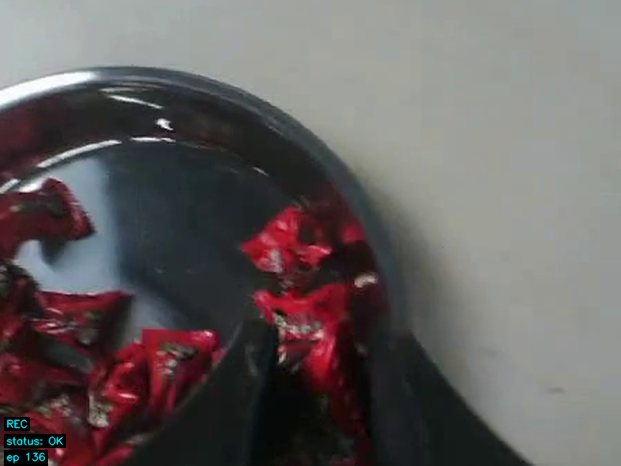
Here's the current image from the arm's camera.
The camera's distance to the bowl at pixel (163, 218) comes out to 30.9 centimetres.
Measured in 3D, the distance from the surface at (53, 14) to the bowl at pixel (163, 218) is 11.2 centimetres.
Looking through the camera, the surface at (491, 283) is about 30.8 centimetres away.
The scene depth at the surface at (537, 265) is 30.9 centimetres.
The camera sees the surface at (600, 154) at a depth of 31.4 centimetres.
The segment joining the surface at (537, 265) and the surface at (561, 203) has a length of 3.1 centimetres.
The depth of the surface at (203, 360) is 29.1 centimetres.
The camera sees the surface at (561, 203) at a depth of 31.2 centimetres.
